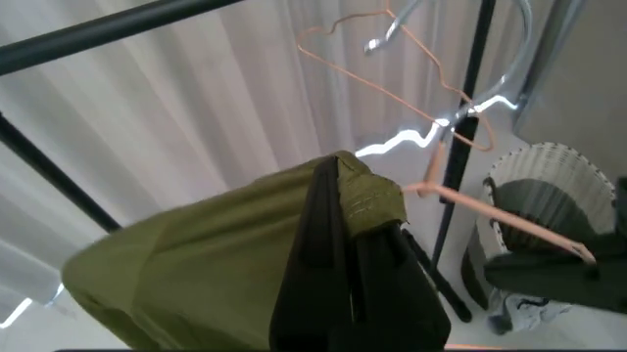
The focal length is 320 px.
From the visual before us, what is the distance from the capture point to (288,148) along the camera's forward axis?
1400mm

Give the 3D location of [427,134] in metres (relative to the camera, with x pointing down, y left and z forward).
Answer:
(-0.223, -0.607, 1.653)

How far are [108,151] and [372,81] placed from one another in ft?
3.403

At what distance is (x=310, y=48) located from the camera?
1.094 m

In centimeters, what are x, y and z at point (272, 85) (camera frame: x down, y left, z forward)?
(-33.8, 14.2, 116.5)

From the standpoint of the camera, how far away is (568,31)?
1.195 metres

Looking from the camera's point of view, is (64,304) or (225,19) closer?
(225,19)

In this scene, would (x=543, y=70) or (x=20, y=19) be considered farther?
(x=543, y=70)

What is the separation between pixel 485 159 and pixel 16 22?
5.749ft

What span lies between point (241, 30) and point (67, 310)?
1329 mm

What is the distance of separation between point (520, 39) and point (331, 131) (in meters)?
0.976

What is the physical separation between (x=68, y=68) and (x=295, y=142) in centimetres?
81.7

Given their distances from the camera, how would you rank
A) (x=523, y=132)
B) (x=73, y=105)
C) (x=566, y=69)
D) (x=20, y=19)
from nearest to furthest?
(x=20, y=19) < (x=73, y=105) < (x=566, y=69) < (x=523, y=132)

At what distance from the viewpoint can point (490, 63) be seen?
1.496 meters

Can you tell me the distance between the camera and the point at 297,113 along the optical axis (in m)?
1.286

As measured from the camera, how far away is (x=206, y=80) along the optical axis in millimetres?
1072

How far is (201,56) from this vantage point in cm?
100.6

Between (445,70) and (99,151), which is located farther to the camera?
(445,70)

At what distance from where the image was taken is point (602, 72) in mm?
1106

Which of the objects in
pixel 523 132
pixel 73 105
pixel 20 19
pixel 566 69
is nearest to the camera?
pixel 20 19

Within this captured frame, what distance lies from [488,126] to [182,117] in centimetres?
142.9

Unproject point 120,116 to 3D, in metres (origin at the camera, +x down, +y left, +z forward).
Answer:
(-0.202, 0.636, 1.049)

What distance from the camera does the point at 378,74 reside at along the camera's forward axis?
1288 mm
